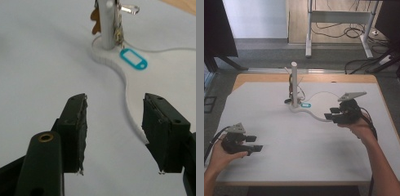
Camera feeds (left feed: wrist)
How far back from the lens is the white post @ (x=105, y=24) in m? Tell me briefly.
Maybe 0.245m.
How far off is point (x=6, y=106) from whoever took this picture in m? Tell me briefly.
I'd say 0.258m.
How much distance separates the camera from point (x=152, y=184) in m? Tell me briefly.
It's about 0.188m away.
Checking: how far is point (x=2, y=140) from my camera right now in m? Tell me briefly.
Close to 0.232m.
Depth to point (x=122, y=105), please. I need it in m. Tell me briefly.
The camera is 0.241m from point (x=122, y=105).
